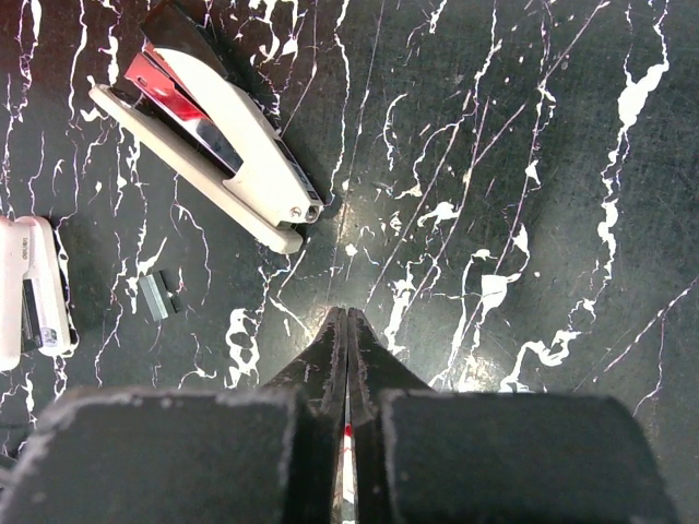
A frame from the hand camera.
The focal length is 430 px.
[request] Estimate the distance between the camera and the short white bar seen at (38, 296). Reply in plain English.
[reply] The short white bar seen at (38, 296) sits about 30.7 cm away.
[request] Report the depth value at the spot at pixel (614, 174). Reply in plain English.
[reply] 19.8 cm or so.
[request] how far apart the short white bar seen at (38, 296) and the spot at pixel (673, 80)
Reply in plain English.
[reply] Approximately 40.2 cm.
